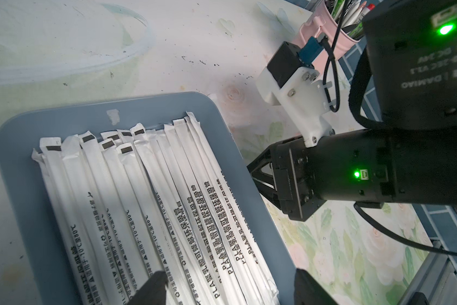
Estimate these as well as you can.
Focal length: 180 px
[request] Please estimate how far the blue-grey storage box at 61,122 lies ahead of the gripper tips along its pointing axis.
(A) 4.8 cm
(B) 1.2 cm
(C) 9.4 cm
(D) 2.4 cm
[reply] C
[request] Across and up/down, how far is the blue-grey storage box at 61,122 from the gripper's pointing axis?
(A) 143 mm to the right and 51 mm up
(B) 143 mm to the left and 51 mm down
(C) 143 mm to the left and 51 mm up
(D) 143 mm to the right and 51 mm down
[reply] C
